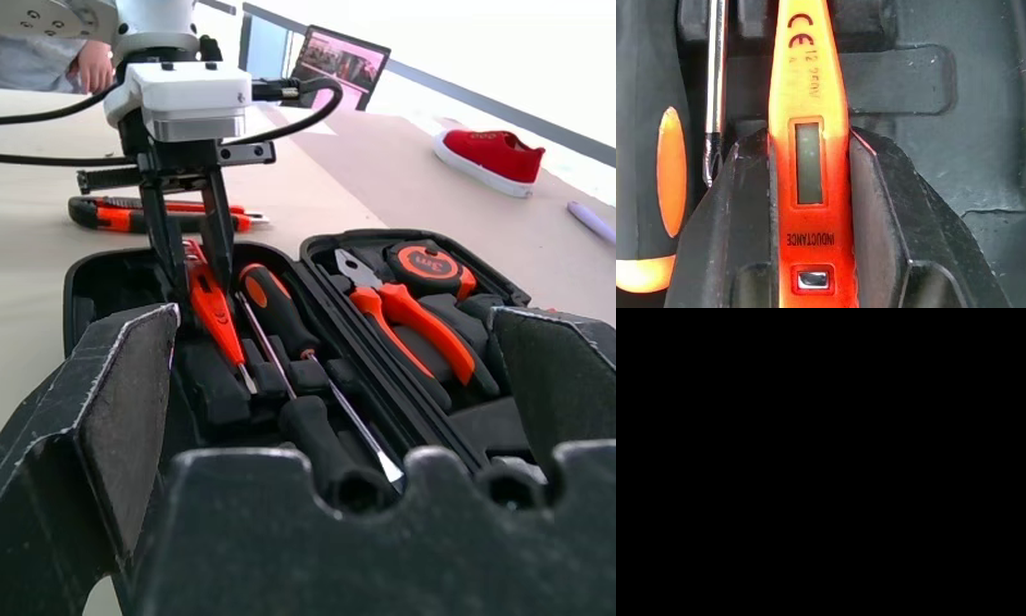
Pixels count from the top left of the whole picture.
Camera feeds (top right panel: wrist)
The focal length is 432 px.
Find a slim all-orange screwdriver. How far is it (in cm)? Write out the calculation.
Location: (807, 130)
Edges: (769, 114), (847, 112)
Apparent size = √((847 − 769)² + (114 − 112)²) = 78 px
Real size ≈ 1.6 cm
Distance from the camera = focal length × real size ÷ apparent size = 432 × 1.6 ÷ 78 = 8.9 cm
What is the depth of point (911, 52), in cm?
11.5
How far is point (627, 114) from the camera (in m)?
0.105
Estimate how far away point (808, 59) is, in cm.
9.3
